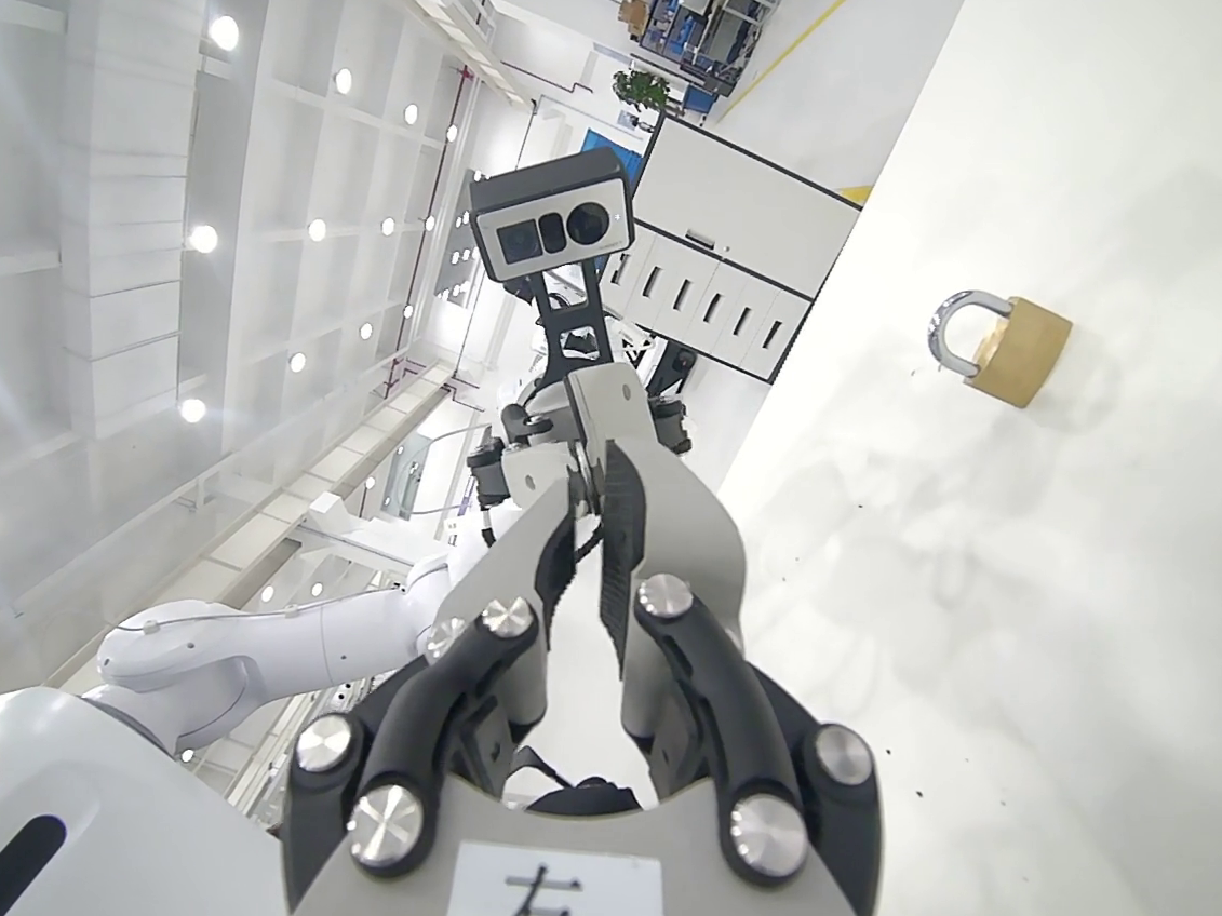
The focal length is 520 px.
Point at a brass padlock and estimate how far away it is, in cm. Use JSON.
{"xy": [1020, 350], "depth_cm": 22.6}
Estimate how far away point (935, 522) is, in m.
0.27
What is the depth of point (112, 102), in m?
2.53
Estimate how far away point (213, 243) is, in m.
3.50
